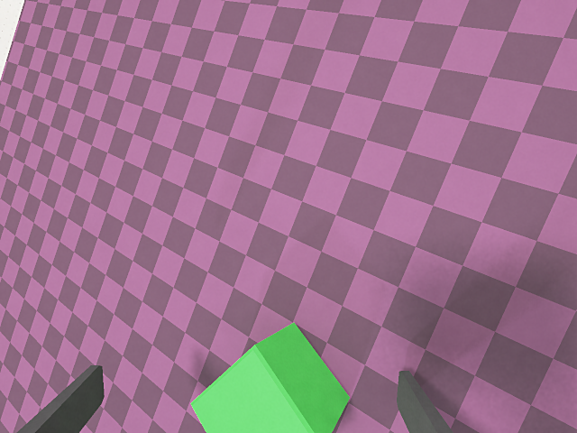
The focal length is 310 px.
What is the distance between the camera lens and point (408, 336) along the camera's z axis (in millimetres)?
114

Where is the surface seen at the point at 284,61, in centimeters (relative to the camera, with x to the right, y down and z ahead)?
(-0.2, -7.1, 14.4)

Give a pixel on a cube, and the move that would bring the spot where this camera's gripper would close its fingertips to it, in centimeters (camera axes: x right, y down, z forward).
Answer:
[274, 391], offset (0.9, -0.5, -1.3)

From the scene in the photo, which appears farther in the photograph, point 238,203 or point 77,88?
point 77,88

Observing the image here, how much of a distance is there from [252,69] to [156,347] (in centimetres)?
14.6

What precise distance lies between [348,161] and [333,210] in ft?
0.069

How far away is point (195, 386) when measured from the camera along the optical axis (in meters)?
0.149

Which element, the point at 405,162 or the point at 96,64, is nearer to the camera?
the point at 405,162

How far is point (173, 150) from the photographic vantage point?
0.549ft

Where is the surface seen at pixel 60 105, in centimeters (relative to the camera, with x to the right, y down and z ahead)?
(-15.3, -7.5, 21.2)

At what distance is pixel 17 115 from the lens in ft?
0.764

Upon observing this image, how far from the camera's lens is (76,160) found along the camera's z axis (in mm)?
200

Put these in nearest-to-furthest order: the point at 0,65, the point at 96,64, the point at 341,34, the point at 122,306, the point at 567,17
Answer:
1. the point at 567,17
2. the point at 341,34
3. the point at 122,306
4. the point at 96,64
5. the point at 0,65

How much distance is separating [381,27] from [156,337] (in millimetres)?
177

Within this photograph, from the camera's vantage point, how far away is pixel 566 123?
0.329ft

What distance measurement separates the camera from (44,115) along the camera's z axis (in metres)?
0.219

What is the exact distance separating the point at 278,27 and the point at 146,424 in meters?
0.205

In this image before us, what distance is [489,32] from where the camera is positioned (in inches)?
4.38
